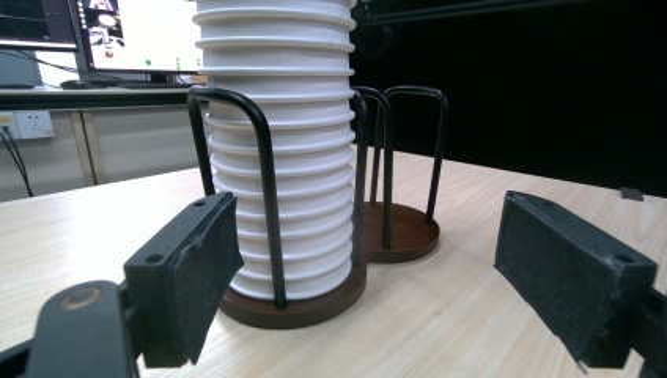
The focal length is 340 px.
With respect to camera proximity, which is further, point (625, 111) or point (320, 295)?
point (625, 111)

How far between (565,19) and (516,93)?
0.23m

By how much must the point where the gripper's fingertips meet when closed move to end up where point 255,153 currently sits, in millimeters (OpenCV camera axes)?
(-49, -25, 57)

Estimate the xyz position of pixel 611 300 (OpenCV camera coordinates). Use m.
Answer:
(0.052, 0.021, 0.063)

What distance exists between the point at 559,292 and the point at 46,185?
155.7 cm

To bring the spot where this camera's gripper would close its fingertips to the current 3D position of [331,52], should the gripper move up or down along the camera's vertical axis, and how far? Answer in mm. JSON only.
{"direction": "up", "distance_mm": 76}

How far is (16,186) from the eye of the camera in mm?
1138

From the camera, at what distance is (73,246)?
28.2 cm

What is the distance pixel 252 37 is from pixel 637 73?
1106 mm

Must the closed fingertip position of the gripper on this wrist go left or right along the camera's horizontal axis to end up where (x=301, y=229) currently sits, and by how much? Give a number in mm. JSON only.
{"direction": "left", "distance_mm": 28}

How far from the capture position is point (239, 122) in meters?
0.17

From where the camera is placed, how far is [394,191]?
1.427 ft

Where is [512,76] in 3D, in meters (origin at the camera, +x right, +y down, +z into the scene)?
(0.569, -0.360, 1.085)

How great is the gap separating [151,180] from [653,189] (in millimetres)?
1184

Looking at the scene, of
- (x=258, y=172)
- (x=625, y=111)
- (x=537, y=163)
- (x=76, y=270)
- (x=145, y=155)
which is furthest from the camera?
(x=145, y=155)

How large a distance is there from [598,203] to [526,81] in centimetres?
79.9

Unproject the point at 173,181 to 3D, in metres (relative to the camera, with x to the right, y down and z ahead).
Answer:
(-0.219, -0.010, 0.467)

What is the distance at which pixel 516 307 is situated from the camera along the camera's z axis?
0.22 meters

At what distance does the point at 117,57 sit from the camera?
153.4 centimetres

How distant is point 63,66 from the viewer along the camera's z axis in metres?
1.49

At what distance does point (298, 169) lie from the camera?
0.581 feet

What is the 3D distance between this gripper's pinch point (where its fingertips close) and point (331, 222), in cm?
8.7

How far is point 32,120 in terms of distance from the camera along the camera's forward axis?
112.1 cm

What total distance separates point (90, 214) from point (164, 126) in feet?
3.89

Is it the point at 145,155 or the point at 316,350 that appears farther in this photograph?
the point at 145,155

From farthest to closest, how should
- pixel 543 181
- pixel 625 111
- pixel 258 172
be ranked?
pixel 625 111 → pixel 543 181 → pixel 258 172

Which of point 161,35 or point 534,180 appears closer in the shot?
point 534,180
